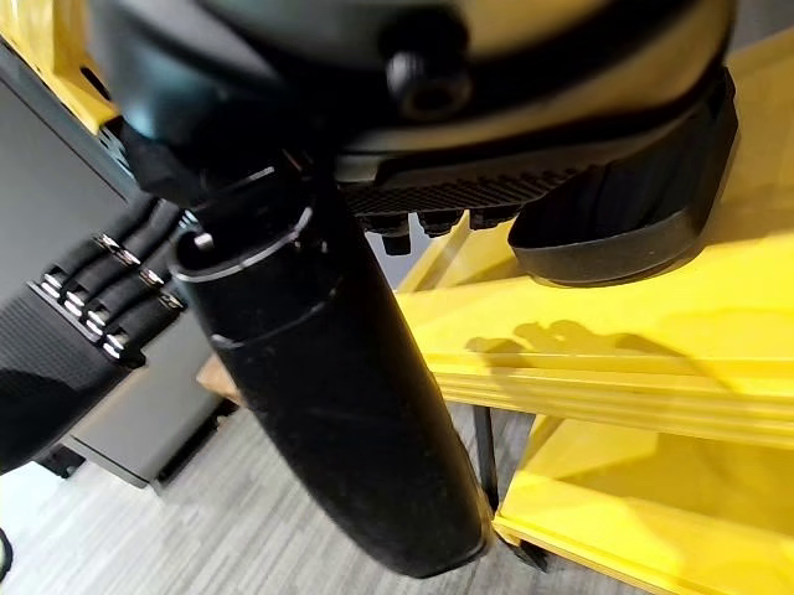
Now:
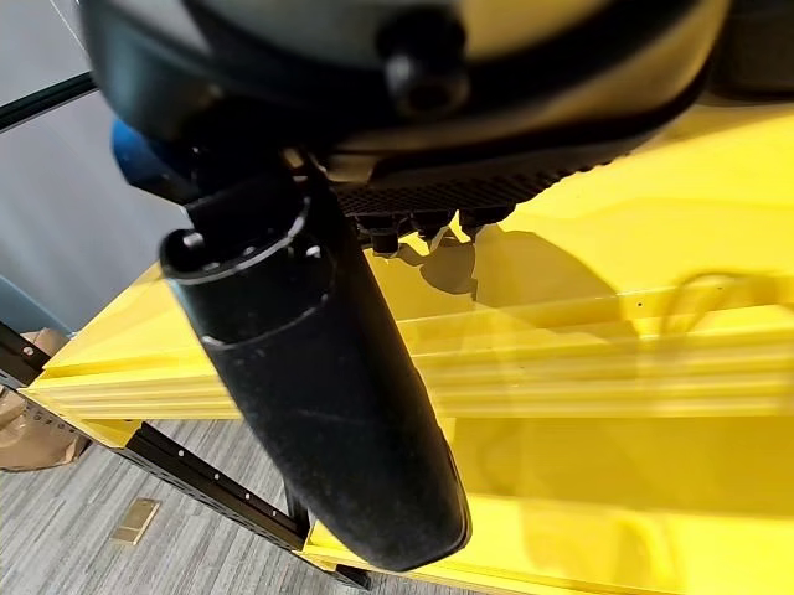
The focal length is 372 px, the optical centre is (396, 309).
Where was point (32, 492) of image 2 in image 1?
hidden
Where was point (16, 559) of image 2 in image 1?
[260, 476]
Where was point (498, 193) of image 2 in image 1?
on the gripper
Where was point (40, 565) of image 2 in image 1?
[276, 484]
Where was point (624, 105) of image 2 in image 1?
on the gripper
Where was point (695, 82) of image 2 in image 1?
on the gripper
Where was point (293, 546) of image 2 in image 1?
hidden
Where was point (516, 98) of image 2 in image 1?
on the gripper
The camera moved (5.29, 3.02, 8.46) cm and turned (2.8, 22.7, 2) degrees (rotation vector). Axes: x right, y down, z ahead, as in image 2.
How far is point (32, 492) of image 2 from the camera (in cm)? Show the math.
In image 1: hidden, so can't triangulate
Estimated depth ≈ 113.3 cm
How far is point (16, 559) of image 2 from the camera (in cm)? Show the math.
In image 1: (260, 476)
Lens distortion: too large to triangulate
Estimated depth ≈ 96.2 cm
